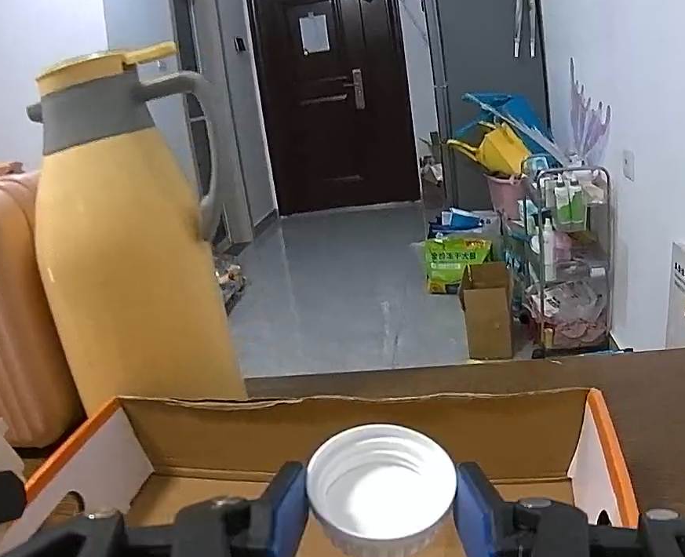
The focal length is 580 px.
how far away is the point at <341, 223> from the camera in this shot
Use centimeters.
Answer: 446.4 centimeters.
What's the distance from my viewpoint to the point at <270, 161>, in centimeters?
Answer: 470.2 centimeters.
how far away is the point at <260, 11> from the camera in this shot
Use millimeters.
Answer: 4353 millimeters.
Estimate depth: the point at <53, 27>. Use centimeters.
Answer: 241.6 centimeters.
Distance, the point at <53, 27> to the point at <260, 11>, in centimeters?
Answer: 226.4 centimeters.
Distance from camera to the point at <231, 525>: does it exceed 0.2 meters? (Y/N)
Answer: N.
